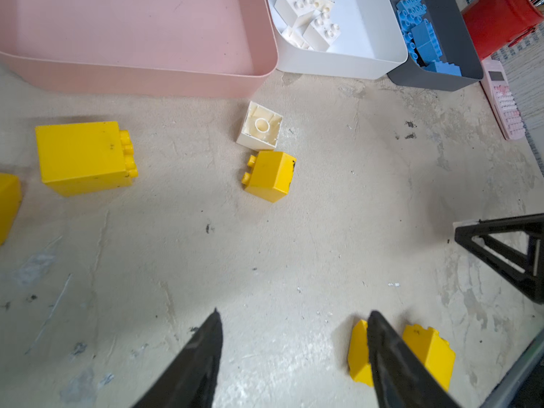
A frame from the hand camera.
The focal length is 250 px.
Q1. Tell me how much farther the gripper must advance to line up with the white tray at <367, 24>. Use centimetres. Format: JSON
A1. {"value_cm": 34.1}

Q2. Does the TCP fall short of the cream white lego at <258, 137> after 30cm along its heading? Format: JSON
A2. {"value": false}

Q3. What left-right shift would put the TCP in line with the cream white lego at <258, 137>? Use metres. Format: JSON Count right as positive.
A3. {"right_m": -0.029}

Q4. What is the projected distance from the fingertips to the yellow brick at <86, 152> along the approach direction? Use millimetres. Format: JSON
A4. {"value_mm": 75}

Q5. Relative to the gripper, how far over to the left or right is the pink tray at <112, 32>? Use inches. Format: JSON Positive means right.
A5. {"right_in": -5.6}

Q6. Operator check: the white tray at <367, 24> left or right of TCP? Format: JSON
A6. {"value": "right"}

